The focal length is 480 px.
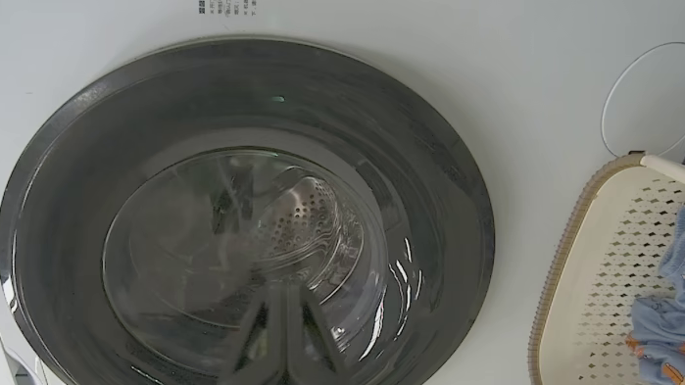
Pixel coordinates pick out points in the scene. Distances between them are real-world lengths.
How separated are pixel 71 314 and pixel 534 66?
1.589 feet

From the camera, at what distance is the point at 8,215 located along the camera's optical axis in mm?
368

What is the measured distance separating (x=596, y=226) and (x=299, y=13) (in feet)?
1.146

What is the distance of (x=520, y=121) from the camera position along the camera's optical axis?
461 millimetres

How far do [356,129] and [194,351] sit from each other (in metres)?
0.326

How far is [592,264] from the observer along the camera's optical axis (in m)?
0.524

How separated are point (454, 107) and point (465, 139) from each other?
3.4 cm

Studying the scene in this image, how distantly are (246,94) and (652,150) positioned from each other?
391 millimetres

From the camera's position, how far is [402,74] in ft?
1.374

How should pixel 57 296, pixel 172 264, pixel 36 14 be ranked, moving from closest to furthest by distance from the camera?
pixel 36 14 < pixel 57 296 < pixel 172 264

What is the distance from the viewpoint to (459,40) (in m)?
0.416

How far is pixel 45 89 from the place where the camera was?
14.30 inches

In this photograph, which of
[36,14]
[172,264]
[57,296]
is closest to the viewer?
[36,14]

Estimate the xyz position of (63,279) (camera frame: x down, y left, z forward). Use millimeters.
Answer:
(83, 265, 424)

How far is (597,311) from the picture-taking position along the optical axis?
1.781ft

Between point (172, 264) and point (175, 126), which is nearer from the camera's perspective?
point (175, 126)

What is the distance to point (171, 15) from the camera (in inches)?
14.15

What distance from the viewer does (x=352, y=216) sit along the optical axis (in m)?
0.502

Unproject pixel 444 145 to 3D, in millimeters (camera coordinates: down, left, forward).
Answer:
(-38, -81, 413)

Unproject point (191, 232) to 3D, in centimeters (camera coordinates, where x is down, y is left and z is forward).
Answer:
(4.2, 15.8, 49.2)

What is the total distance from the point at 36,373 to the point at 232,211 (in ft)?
0.961

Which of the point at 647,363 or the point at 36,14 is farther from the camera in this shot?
the point at 647,363

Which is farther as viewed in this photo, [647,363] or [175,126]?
[647,363]
